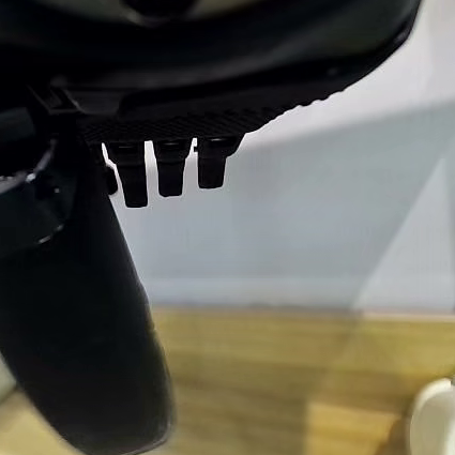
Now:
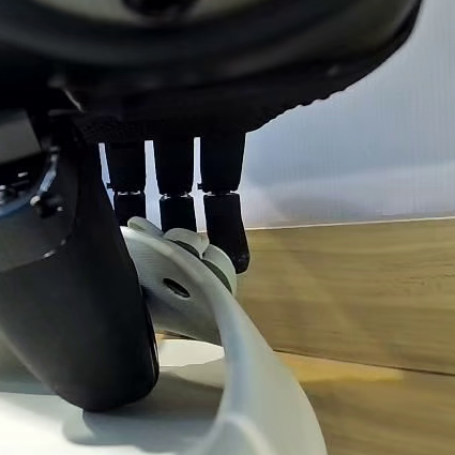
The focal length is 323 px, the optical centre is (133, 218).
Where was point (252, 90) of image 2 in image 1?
on the gripper
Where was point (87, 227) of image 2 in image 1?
on the gripper
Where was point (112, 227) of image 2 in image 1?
on the gripper
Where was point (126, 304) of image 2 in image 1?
on the gripper
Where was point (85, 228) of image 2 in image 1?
on the gripper
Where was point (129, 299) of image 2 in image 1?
on the gripper
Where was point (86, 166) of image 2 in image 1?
on the gripper
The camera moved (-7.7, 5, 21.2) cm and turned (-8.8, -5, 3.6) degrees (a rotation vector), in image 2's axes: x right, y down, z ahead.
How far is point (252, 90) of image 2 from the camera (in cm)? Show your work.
In image 1: it moves with the camera, so can't triangulate
Estimated depth: about 5.6 cm
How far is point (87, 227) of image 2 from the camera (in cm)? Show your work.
In image 1: it moves with the camera, so can't triangulate
Estimated depth: about 6.1 cm
